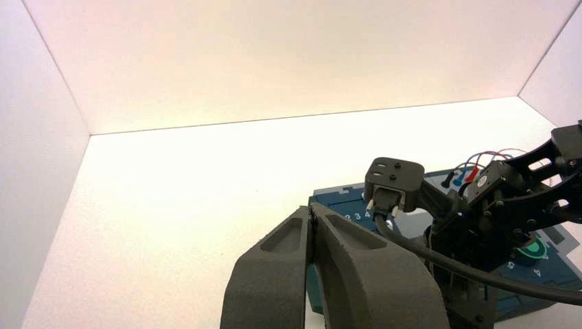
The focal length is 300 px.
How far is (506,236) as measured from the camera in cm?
22.5

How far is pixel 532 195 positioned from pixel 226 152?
51.6 centimetres

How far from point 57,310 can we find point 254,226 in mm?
294

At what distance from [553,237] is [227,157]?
21.88 inches

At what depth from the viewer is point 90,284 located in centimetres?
43.2

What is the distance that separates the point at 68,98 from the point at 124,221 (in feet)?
0.892

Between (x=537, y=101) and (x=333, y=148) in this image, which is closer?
(x=333, y=148)

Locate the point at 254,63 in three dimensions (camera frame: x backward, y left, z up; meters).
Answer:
(-0.591, 0.071, 0.205)

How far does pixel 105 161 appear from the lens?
1.956ft

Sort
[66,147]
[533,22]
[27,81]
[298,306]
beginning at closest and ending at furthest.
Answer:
[298,306] < [27,81] < [66,147] < [533,22]

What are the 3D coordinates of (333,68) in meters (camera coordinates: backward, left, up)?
(-0.632, -0.094, 0.207)

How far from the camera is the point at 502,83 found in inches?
29.19

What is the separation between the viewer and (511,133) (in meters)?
0.681

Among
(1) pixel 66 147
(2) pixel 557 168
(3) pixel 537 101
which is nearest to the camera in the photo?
(2) pixel 557 168

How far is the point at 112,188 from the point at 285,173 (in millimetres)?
323

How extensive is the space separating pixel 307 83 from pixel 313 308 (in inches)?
18.02

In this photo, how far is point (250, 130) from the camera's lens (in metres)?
0.669

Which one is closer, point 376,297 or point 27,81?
point 376,297

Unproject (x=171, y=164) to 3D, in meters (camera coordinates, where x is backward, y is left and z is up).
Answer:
(-0.595, 0.236, 0.002)

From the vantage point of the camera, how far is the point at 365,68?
2.117 feet

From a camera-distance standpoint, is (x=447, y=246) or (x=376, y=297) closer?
(x=376, y=297)

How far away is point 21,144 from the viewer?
429mm

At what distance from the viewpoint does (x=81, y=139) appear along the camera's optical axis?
598 millimetres
